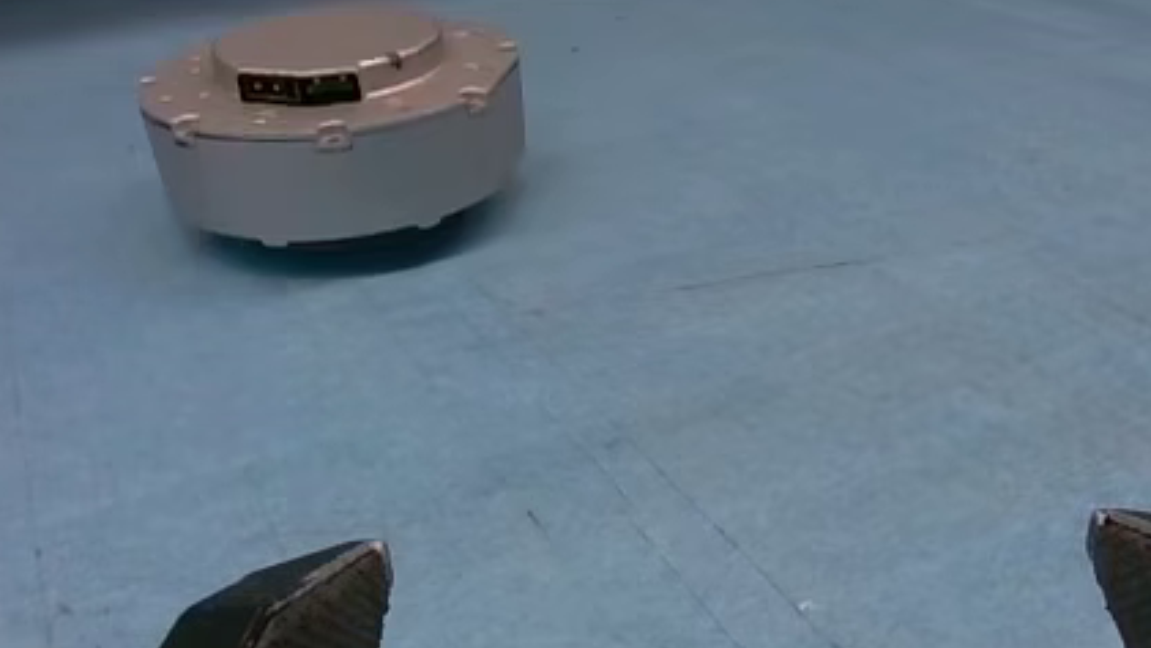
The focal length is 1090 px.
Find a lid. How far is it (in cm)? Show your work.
Position in the image: (329, 42)
Opposite edges: (154, 157), (519, 91)
Size in pixels = sqrt((519 - 154)^2 + (157 - 91)^2) = 371 px
Real size: about 9.0 cm
Distance = focal length * real size / size in pixels = 1090 * 9.0 / 371 = 26.4 cm
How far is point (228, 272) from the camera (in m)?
0.261
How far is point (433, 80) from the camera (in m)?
0.262
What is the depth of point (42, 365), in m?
0.230
